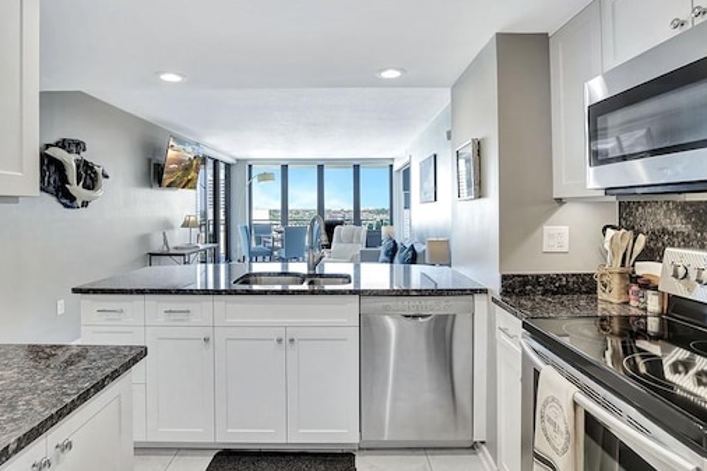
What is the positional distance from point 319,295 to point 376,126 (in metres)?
4.14

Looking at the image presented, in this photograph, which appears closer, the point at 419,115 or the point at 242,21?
the point at 242,21

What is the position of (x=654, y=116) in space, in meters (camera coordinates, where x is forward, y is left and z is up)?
(1.38, -0.92, 0.37)

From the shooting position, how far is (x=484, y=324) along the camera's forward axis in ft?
7.92

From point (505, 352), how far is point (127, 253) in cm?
449

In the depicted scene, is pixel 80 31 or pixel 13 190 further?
pixel 80 31

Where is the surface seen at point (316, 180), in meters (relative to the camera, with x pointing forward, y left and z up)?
(10.58, 0.88, 1.30)

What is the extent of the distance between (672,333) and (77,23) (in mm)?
2757

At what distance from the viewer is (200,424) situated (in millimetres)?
2428

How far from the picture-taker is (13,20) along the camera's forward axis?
1.25 meters

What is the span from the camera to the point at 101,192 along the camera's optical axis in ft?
13.9

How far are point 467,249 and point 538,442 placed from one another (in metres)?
1.41

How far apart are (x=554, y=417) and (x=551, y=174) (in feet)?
3.96

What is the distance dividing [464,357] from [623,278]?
2.84 ft

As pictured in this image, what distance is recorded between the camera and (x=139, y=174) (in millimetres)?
5417

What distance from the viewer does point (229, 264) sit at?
343cm

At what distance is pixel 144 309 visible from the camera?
2.40 m

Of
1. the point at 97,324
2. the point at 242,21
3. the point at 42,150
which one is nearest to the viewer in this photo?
the point at 242,21

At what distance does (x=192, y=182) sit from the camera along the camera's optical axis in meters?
6.73

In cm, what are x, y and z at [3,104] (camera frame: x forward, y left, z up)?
(123, 98, 37)

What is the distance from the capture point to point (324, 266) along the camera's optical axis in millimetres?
3268

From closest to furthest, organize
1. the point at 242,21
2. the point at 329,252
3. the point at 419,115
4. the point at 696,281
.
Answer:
the point at 696,281 → the point at 242,21 → the point at 419,115 → the point at 329,252

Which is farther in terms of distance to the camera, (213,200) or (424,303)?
(213,200)
